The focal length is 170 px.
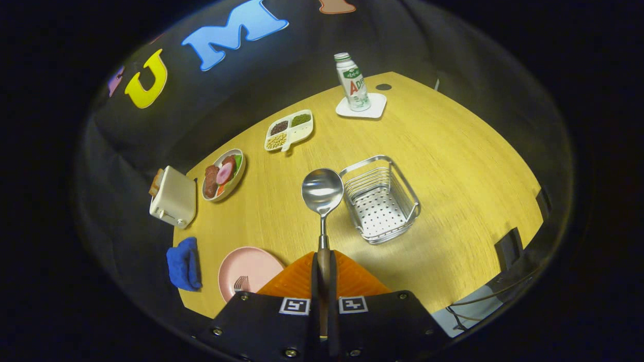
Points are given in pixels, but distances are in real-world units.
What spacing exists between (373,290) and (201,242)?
47.8 cm

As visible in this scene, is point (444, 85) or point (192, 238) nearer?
point (192, 238)

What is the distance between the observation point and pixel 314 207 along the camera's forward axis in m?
0.16

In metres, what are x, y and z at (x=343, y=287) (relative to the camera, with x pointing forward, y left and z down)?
(0.082, -0.013, 0.076)

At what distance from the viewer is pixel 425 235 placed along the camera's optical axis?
0.648 feet

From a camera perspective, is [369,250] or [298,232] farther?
[298,232]

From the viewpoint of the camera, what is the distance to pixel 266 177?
15.61 inches

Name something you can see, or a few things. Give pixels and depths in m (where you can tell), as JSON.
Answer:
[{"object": "counter", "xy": [456, 165], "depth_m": 0.237}, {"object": "wire cutlery holder", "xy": [380, 198]}, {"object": "spoon", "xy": [322, 194], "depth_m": 0.163}, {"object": "pink plate", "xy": [249, 268], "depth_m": 0.258}]

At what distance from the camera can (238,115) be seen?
51.3 cm

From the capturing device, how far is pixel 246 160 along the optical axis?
0.47 meters

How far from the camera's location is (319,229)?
0.889 ft

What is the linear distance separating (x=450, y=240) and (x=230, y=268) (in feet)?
1.36

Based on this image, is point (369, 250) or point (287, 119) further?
point (287, 119)

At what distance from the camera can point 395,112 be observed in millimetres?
368

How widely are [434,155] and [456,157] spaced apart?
2.00 inches

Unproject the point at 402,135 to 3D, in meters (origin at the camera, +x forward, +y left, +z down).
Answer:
(0.323, -0.175, -0.115)

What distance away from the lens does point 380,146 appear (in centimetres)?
32.7

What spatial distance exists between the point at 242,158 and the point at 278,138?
12.1 cm
